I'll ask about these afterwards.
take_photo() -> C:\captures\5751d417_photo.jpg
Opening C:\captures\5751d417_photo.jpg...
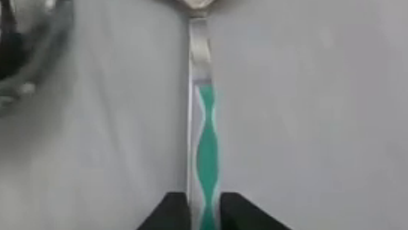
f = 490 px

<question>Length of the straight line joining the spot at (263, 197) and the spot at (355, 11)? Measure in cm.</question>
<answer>5.8</answer>
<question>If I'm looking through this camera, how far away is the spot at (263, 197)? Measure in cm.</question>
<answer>11.5</answer>
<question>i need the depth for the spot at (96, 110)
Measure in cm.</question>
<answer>12.8</answer>
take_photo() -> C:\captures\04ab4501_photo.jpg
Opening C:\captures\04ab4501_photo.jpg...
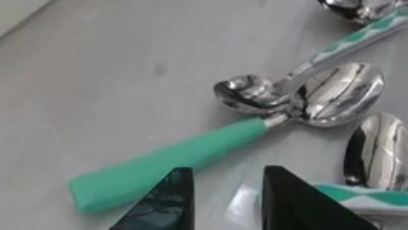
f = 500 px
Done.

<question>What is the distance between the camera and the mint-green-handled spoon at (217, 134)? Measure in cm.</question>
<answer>26.8</answer>
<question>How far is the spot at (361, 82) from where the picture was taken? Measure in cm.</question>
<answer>29.5</answer>
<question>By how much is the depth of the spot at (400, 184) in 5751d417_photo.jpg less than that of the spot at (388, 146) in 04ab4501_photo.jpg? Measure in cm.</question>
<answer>14.7</answer>
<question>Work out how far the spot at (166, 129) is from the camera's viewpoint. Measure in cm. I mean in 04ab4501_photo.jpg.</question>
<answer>28.2</answer>
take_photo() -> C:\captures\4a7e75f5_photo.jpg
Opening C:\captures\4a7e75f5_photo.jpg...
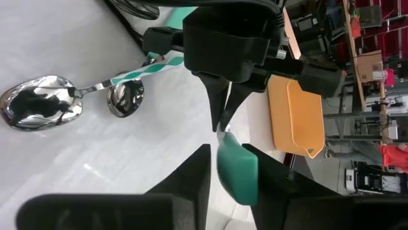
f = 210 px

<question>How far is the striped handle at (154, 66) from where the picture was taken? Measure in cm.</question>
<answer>23.2</answer>
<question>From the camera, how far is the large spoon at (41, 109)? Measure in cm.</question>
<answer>16.2</answer>
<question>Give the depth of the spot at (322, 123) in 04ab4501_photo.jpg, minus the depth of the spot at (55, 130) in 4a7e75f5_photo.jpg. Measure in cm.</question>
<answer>11.6</answer>
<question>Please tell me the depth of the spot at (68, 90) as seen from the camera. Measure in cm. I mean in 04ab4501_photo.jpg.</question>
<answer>29.4</answer>
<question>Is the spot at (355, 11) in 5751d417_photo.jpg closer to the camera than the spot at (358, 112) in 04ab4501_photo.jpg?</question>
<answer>Yep.</answer>
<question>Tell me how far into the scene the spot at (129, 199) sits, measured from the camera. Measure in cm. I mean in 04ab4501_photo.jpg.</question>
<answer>24.5</answer>
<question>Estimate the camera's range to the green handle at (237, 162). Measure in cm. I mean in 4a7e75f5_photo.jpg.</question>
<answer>7.5</answer>
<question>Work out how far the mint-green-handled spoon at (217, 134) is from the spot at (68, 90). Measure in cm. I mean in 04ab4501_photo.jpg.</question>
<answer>9.6</answer>
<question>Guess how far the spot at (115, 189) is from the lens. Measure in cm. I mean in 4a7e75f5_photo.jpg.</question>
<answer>20.8</answer>
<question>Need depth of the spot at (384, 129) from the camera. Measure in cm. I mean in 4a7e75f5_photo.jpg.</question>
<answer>299.2</answer>
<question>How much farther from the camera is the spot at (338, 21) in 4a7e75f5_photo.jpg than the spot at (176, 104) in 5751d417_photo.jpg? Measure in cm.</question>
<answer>223.8</answer>
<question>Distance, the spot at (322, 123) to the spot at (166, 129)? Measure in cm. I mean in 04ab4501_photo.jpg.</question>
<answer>9.0</answer>
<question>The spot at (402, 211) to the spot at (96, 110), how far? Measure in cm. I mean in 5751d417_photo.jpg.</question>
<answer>7.8</answer>
